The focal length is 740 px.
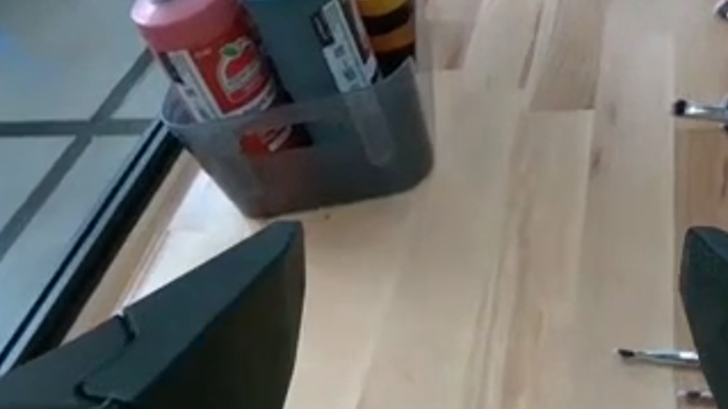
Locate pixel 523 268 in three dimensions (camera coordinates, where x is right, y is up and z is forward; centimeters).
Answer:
(7.9, -3.1, 36.1)

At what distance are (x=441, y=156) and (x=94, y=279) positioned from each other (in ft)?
0.71

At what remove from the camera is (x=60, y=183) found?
210.5 centimetres

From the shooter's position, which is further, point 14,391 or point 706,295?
point 706,295

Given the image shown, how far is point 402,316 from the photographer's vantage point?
36.5 cm

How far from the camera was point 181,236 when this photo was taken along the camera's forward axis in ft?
1.50

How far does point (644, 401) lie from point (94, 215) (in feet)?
1.12

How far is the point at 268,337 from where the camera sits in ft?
0.30

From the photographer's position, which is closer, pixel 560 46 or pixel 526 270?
pixel 526 270

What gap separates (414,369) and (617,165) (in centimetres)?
15.2

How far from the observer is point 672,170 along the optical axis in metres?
0.37

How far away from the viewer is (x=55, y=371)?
6.8 cm

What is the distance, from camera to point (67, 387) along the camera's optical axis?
65 mm

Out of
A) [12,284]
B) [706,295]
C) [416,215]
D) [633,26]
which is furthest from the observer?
[12,284]

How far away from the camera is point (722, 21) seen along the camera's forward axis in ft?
1.43

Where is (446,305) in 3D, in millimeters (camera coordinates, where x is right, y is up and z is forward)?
(41, -48, 361)

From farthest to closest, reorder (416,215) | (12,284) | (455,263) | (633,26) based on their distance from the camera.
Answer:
(12,284), (633,26), (416,215), (455,263)

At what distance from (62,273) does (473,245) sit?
9.62 inches

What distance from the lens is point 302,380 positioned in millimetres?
359

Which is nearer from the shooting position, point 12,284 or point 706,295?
point 706,295

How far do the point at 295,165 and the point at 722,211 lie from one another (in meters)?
0.22

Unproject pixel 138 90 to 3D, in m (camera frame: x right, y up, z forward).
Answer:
(-0.693, 0.357, 2.333)

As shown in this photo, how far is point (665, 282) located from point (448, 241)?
0.11m
